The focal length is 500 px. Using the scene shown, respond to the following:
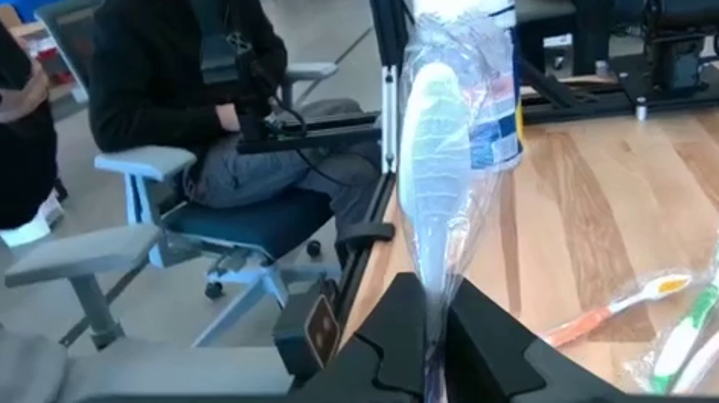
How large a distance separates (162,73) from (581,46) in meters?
0.954

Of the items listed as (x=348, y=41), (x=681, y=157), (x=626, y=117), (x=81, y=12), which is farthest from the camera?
(x=348, y=41)

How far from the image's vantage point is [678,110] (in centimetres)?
62.1

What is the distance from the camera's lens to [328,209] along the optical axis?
1.385m

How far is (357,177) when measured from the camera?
121.0cm

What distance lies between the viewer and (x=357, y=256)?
1.641ft

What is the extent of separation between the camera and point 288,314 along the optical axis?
1.182ft

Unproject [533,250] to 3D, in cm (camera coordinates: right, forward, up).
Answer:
(16.0, 44.4, -4.4)

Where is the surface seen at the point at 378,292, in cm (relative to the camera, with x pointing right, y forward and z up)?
(1.7, 44.0, -8.1)

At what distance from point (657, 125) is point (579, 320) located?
0.367 m

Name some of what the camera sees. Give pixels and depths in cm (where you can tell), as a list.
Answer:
- clear wrapper (433, 133)
- table (582, 216): 47.1 cm

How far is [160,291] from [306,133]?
5.109 feet

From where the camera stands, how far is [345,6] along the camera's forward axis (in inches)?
218.26

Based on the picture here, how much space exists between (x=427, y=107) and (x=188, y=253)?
4.699 ft

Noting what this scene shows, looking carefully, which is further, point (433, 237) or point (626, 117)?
point (626, 117)

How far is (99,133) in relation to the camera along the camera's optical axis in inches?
45.21

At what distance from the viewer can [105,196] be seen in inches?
123.14

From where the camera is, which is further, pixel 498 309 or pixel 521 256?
pixel 521 256
